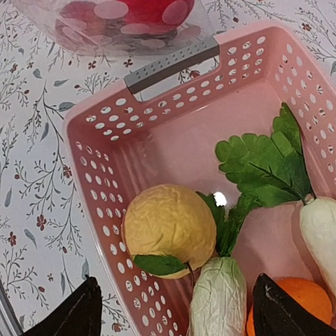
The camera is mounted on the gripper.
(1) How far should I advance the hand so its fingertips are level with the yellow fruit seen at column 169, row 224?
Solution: ~2.4 in
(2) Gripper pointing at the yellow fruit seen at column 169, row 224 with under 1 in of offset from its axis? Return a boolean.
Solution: true
